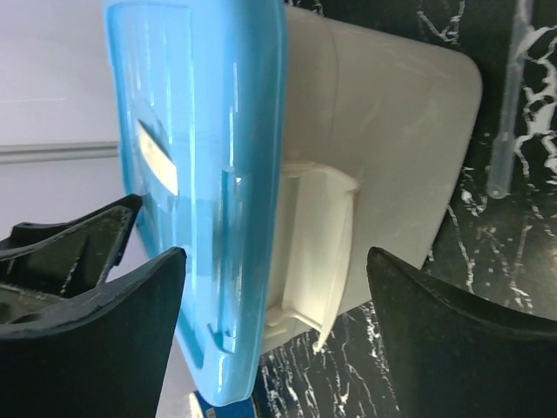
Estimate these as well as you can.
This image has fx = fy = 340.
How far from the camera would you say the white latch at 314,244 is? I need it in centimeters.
Around 15.3cm.

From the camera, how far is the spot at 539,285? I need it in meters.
Around 0.206m.

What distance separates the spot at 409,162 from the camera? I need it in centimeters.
Around 19.7cm.

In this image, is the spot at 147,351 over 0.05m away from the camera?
Yep.

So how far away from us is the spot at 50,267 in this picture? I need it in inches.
Around 10.1in.

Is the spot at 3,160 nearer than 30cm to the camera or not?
Nope.

